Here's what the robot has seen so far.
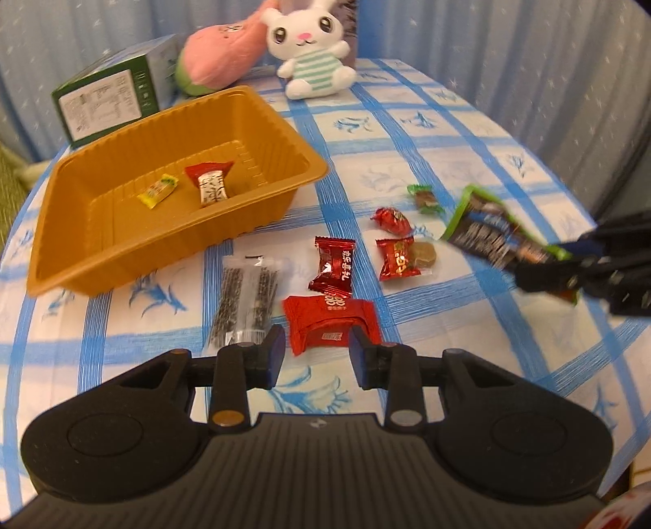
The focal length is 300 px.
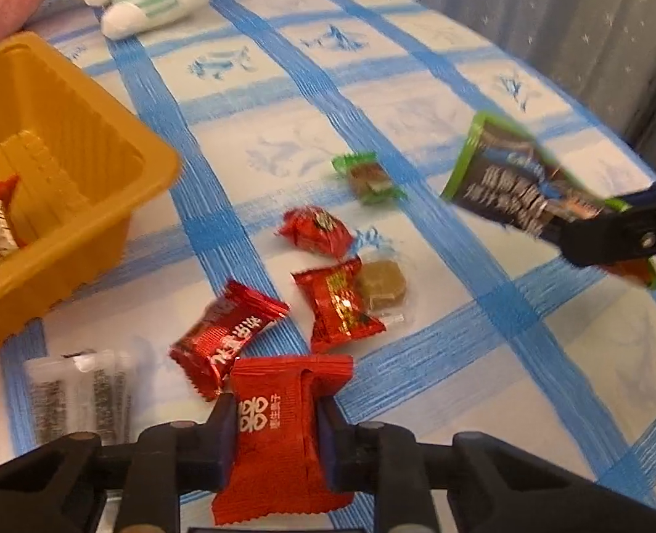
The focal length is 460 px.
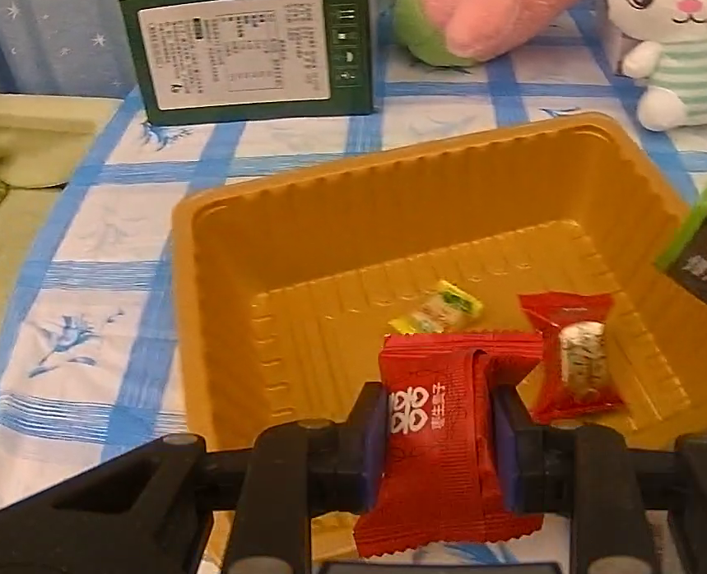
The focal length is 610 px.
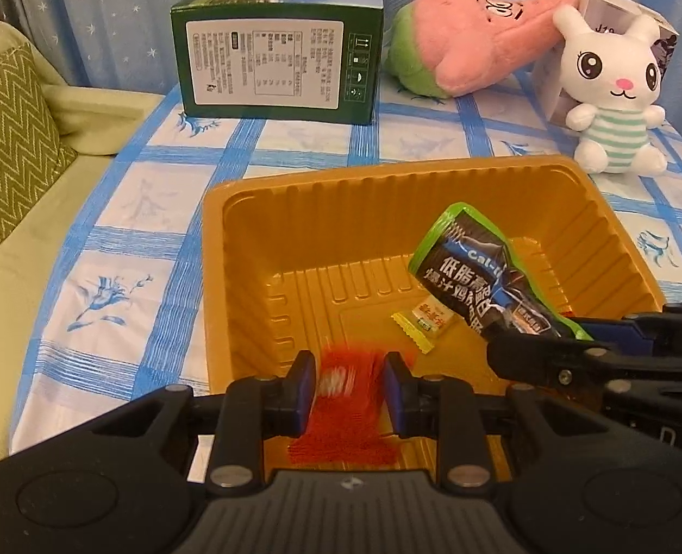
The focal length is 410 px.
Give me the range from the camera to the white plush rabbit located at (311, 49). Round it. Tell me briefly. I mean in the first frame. 39 cm from the camera.
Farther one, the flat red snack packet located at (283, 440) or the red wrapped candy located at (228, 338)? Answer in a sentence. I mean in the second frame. The red wrapped candy is the more distant one.
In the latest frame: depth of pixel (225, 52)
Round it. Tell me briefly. Maybe 33 cm.
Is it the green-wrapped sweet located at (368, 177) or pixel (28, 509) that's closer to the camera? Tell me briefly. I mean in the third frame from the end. Pixel (28, 509), I think.
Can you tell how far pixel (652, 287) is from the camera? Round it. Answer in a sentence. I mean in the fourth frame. It's 21 cm away.
